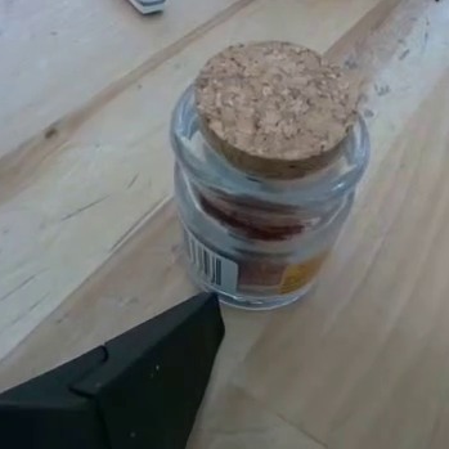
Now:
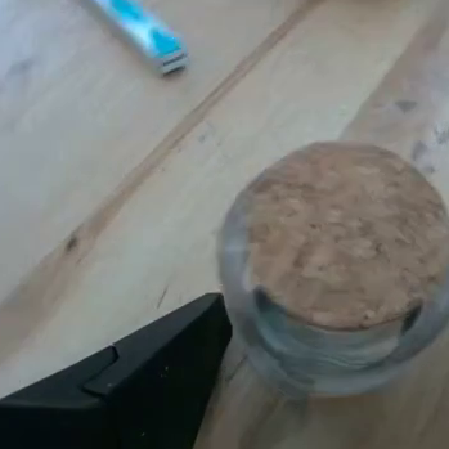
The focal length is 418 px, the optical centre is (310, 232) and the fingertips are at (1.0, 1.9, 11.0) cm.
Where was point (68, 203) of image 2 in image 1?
[51, 98]
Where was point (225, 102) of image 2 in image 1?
[199, 42]
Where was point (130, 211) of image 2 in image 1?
[109, 112]
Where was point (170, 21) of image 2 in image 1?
out of view
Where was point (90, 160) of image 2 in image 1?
[75, 64]
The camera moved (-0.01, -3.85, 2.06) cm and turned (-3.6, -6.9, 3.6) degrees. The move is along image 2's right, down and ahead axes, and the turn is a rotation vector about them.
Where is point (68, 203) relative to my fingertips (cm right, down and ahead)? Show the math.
Same point in image 1: (51, 98)
Lens distortion: small
Corrected for the turn = (51, 98) rotated by (3.6, 6.9, -3.6) degrees = (104, 93)
Disparity in y = 93 - 203 = -110 px
Pixels from centre = 93 - 232 = -139 px
Depth = (focal length × move down - pixels from centre × move ahead) / disparity = (418 × (-3.85) - (-139) × 2.06) / (-110) = (-1609.3 - (-286.34)) / (-110) = -1322.96 / (-110) = 12.0 cm
Right of the camera = (x - centre x) × depth / focal length = (68 - 310) × 12.0 / 418 = -6.9 cm
Down from the camera = (y - centre y) × depth / focal length = (203 - 232) × 12.0 / 418 = -0.8 cm
Offset = (right, down, depth) - fingertips = (-6.9, -0.8, 12.0) - (1.0, 1.9, 11.0) = (-7.9, -2.7, 1.0) cm
Between the fingers? no
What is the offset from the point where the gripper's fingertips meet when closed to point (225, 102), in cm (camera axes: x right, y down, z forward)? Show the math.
Same point in image 1: (199, 42)
Lens distortion: small
Corrected for the turn = (199, 42) rotated by (3.6, 6.9, -3.6) degrees = (236, 21)
Disparity in y = 21 - 102 = -81 px
Pixels from centre = 21 - 232 = -211 px
Depth = (focal length × move down - pixels from centre × move ahead) / disparity = (418 × (-3.85) - (-211) × 2.06) / (-81) = (-1609.3 - (-434.66)) / (-81) = -1174.64 / (-81) = 14.5 cm
Right of the camera = (x - centre x) × depth / focal length = (225 - 310) × 14.5 / 418 = -2.9 cm
Down from the camera = (y - centre y) × depth / focal length = (102 - 232) × 14.5 / 418 = -4.5 cm
Offset = (right, down, depth) - fingertips = (-2.9, -4.5, 14.5) - (1.0, 1.9, 11.0) = (-3.9, -6.4, 3.5) cm
Between the fingers? no
